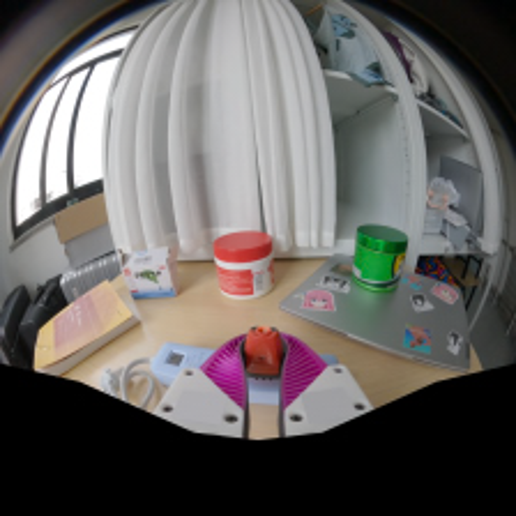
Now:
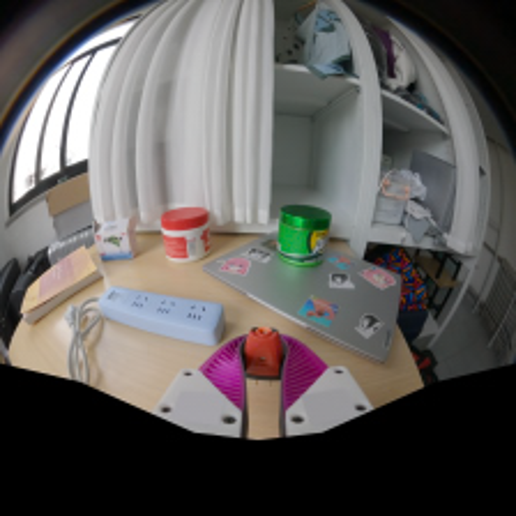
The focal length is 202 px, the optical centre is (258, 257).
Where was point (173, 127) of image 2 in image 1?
[212, 137]
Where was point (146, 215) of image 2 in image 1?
[187, 242]
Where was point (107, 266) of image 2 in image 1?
[141, 306]
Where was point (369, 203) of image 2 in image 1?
[420, 216]
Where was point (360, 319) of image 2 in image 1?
[447, 338]
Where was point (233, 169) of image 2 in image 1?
[295, 185]
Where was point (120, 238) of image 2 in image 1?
[158, 272]
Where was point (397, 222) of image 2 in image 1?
[438, 231]
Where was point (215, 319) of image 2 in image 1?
hidden
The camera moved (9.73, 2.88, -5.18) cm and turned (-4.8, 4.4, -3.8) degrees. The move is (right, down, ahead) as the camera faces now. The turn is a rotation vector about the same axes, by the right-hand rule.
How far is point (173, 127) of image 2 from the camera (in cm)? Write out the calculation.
Match in image 1: (212, 137)
Lens distortion: too large to triangulate
Depth by eye ≈ 36.5 cm
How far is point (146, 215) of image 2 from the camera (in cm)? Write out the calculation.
Match in image 1: (187, 242)
Lens distortion: too large to triangulate
Depth by eye ≈ 40.0 cm
